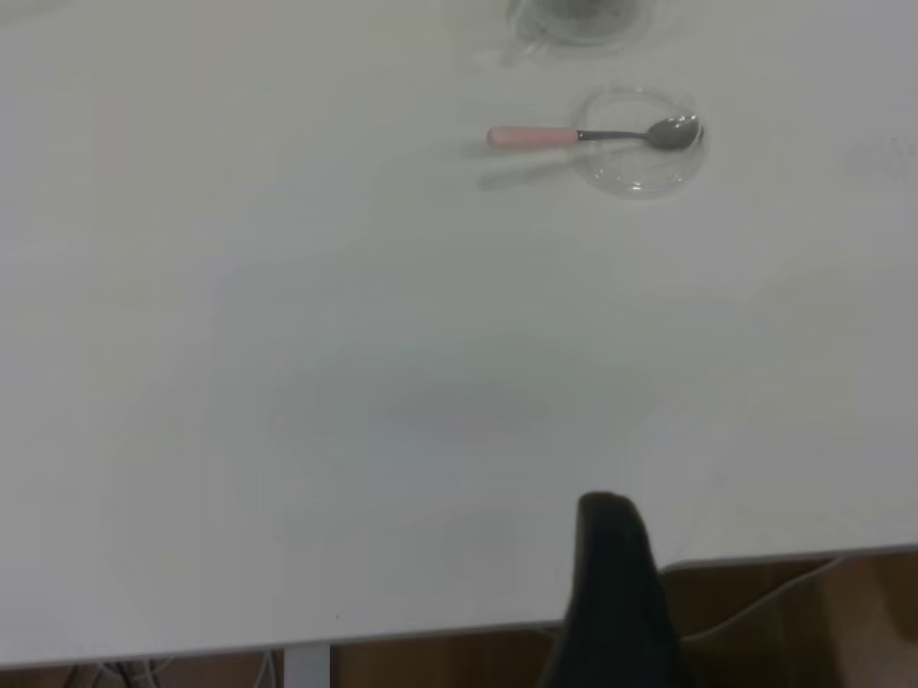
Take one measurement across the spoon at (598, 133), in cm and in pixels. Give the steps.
Actual size ≈ 13.9 cm
Edges: (488, 133), (697, 133)
Size in the image = 697 - 488 = 209 px
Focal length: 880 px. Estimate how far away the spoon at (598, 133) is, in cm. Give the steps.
Distance = focal length · actual size / size in the image = 880 · 13.9 / 209 = 58.5 cm
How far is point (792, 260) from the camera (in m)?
0.539
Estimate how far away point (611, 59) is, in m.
0.610
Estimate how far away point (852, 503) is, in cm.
47.5
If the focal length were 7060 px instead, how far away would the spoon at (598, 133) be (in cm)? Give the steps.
Distance = focal length · actual size / size in the image = 7060 · 13.9 / 209 = 469.5 cm
